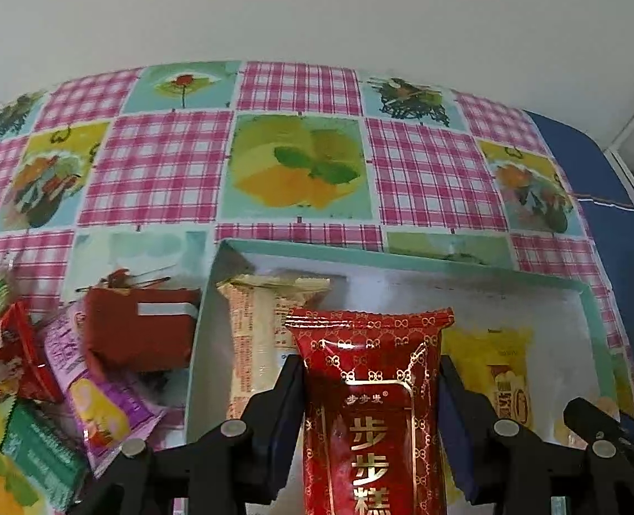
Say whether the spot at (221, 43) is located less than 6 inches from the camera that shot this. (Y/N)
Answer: N.
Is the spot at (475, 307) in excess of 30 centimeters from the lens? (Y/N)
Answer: N.
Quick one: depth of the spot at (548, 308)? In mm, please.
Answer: 232 millimeters.
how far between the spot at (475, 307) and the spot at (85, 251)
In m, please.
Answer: 0.297 meters.
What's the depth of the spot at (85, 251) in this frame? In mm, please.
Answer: 218 millimeters.
